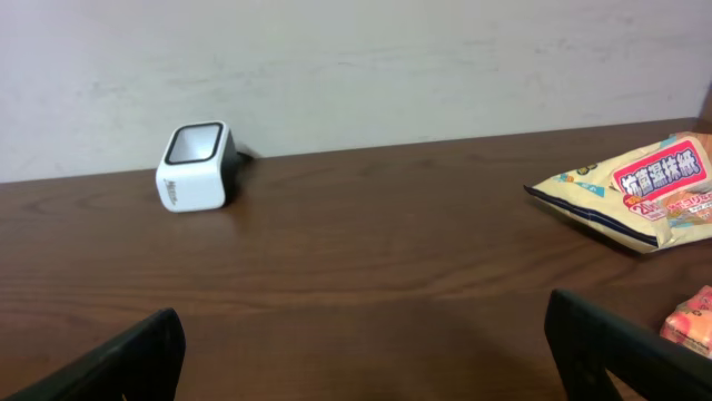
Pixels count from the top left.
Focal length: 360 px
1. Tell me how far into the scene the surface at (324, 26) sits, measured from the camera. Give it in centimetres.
Somewhere near 51.7 centimetres.
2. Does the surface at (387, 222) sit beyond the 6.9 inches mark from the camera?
yep
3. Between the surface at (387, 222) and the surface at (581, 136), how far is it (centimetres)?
It comes to 37.8 centimetres.
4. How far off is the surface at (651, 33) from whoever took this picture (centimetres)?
It's 51.1 centimetres away.
